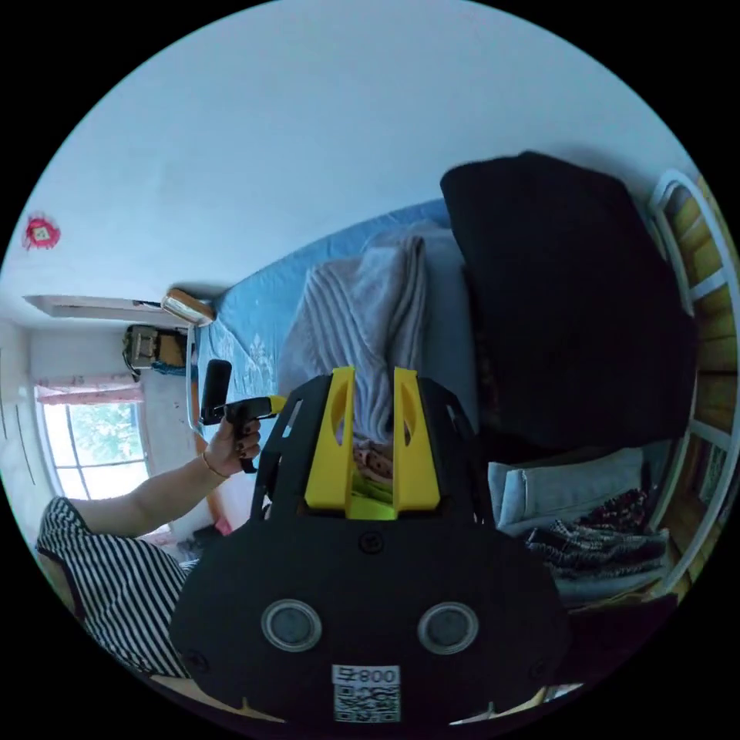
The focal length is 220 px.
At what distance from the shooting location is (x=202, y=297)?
43.11 inches

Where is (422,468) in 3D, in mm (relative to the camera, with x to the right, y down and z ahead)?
(17, 32, 69)

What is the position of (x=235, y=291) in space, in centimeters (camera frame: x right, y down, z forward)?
(-80.5, -49.2, 105.8)

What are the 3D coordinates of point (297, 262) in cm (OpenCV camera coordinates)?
(-31.9, -48.1, 81.2)

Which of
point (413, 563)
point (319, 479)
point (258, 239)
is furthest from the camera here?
point (258, 239)

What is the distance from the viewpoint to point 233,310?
3.458ft

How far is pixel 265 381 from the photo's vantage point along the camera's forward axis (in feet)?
2.845

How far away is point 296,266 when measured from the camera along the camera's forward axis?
813 millimetres

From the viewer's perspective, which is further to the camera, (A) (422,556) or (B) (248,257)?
(B) (248,257)

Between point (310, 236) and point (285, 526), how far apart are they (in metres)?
0.936

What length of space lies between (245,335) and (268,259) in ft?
1.284

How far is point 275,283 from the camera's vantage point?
2.855 feet

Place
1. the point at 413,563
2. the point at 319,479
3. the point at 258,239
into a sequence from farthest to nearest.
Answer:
the point at 258,239 → the point at 319,479 → the point at 413,563

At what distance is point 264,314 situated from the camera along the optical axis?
0.897m

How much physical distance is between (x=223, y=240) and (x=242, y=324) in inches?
18.15

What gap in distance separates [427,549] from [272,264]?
1.146 metres

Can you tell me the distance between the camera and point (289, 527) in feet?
0.152

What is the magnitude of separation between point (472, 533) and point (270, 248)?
3.423ft

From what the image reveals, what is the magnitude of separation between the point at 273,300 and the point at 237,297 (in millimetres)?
390

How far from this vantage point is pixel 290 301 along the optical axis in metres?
0.812

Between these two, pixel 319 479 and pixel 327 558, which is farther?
pixel 319 479

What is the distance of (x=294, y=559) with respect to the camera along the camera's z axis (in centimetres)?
4.0

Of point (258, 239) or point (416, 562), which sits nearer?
point (416, 562)
